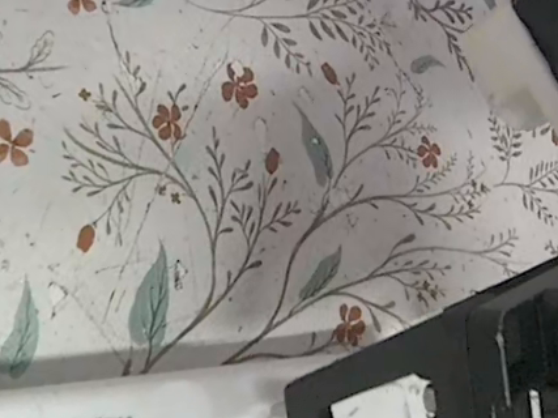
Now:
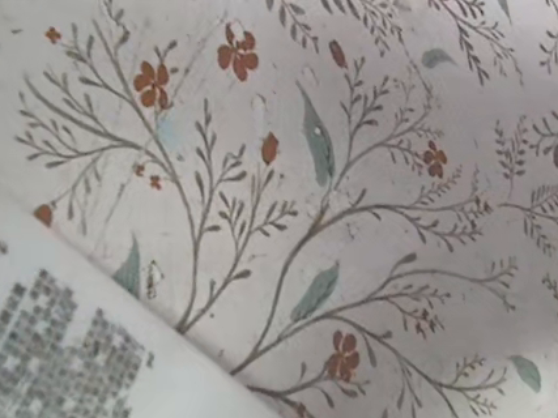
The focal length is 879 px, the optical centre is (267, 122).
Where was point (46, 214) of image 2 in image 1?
[88, 234]
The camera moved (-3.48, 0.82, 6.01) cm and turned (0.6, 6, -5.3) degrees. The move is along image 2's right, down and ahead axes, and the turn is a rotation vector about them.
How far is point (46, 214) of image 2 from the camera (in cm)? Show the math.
In image 1: (88, 234)
Lens distortion: small, but non-square pixels can throw off triangulation
Depth ≈ 21.1 cm
